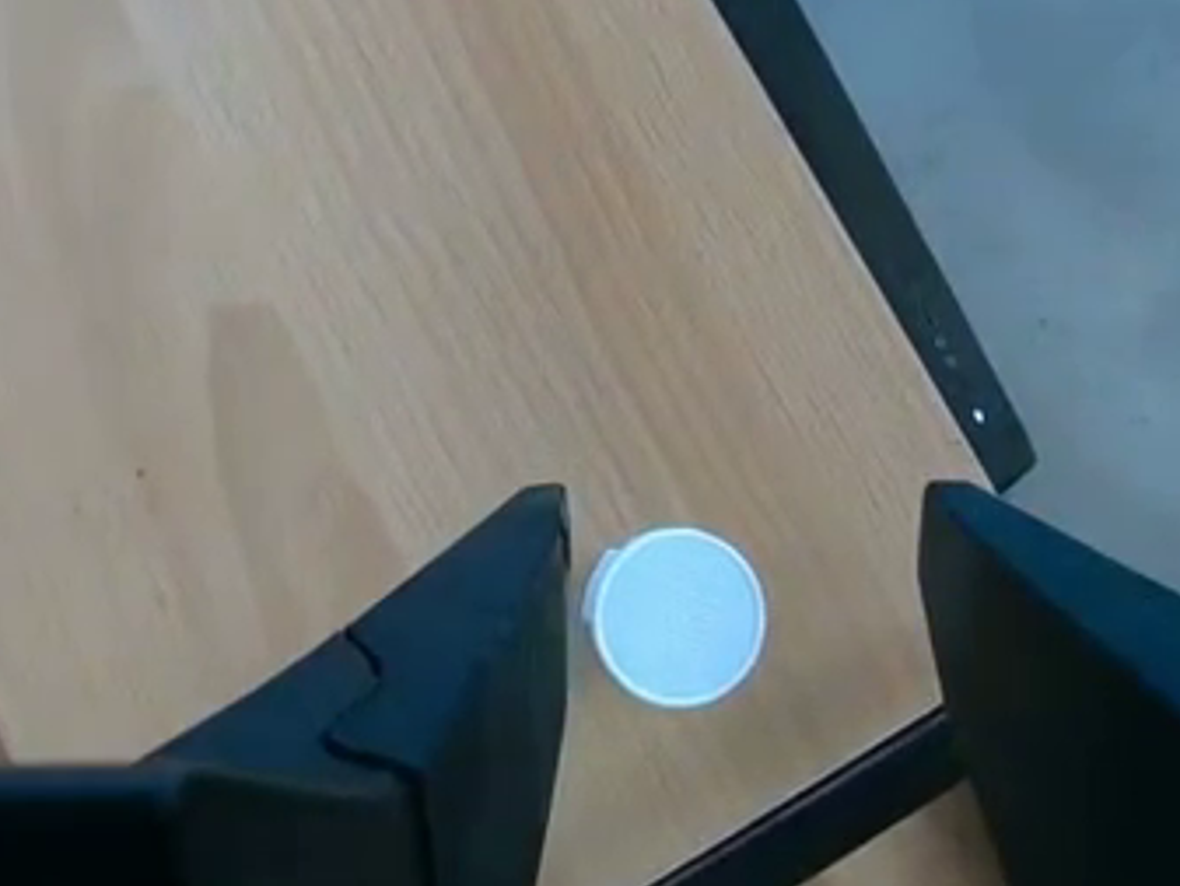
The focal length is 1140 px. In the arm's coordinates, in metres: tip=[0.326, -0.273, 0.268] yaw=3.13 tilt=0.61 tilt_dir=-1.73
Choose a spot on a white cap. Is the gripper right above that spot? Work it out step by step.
White cap: at (677, 600)
Going straight down, the gripper lands at: (685, 558)
Gap right in the image ≈ -0.001 m
Gap up in the image ≈ -0.006 m
Image right, in the arm's axes = (cos(yaw), sin(yaw)) = (cos(3.13), sin(3.13)) = (-1.000, 0.012)
Image up, in the arm's axes = (-sin(yaw), cos(yaw)) = (-0.012, -1.000)
Move = gap right × image right + gap up × image up = -0.001 × (-1.000, 0.012) + (-0.006) × (-0.012, -1.000) = (0.001, 0.006) m
Goal = tip + move = (0.326, -0.273) + (0.001, 0.006) = (0.327, -0.267) m
Length of the move = √(0.001² + 0.006²) = 0.006 m
Lined up (within 0.02 m)? 0.006 < 0.02, so yes
